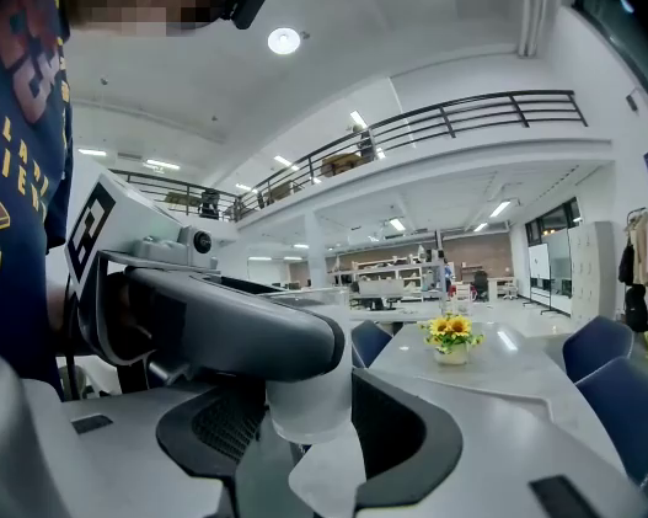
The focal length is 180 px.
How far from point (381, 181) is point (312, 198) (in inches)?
51.23

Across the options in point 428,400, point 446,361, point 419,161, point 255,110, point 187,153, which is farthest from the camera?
point 187,153

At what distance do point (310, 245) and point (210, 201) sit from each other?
322.3 centimetres

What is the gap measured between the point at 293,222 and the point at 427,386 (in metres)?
3.942

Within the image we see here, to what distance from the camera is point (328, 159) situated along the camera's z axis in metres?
3.570

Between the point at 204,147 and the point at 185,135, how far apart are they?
2.525 ft

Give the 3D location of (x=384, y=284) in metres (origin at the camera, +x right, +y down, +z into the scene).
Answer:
(0.983, 0.408, 2.945)

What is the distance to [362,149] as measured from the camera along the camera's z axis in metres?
3.219

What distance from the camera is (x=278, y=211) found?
3905 mm

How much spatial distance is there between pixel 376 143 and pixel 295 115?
7.714 feet

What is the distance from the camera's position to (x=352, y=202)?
3293 millimetres

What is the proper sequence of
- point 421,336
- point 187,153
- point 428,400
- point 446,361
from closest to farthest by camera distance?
point 428,400 → point 446,361 → point 421,336 → point 187,153

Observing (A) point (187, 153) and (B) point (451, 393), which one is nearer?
(B) point (451, 393)

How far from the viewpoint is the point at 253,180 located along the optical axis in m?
7.332

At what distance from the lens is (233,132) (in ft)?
15.711

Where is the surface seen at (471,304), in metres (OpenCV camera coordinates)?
(4.201, 1.179, 4.462)

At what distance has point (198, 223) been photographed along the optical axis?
382.5 cm

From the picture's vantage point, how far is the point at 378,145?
3188 millimetres

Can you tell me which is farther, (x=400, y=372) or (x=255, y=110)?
(x=255, y=110)

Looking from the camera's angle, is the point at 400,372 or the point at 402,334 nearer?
the point at 400,372

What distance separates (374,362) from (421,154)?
2895 millimetres

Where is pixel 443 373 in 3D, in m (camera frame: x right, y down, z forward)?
(0.409, 0.369, 0.500)

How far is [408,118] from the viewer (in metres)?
2.841
